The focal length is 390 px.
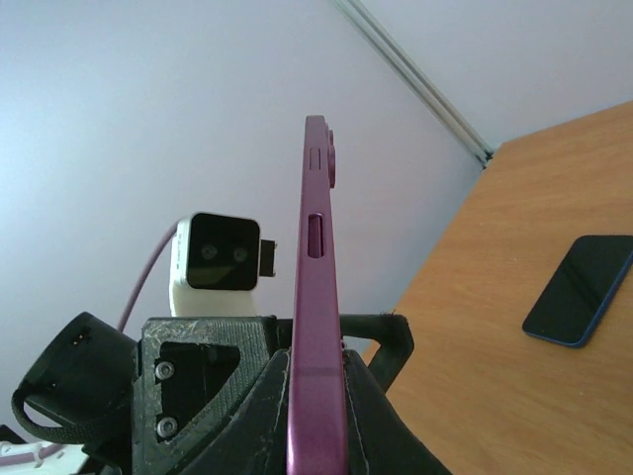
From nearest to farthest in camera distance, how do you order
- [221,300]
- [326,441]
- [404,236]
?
1. [326,441]
2. [221,300]
3. [404,236]

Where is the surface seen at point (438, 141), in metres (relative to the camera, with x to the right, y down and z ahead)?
(0.269, -0.201, 0.835)

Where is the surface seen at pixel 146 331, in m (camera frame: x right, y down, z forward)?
(-0.066, 0.038, 0.153)

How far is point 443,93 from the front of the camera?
2.644ft

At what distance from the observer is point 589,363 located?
1.195 ft

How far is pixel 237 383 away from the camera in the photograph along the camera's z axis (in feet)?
0.396

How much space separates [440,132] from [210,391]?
812 mm

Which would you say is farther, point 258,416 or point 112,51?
point 112,51

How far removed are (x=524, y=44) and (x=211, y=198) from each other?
0.568 metres

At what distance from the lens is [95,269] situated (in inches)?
23.51

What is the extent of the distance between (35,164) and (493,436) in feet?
2.270

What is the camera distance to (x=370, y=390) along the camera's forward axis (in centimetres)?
7.0

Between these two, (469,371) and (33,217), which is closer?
(469,371)

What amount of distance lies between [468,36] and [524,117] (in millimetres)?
192

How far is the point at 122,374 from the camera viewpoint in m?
0.219

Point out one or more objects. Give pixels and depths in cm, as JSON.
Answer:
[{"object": "purple case", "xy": [315, 298], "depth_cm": 7.0}]

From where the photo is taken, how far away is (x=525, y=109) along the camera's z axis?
0.717 metres

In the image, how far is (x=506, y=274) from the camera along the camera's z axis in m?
0.535
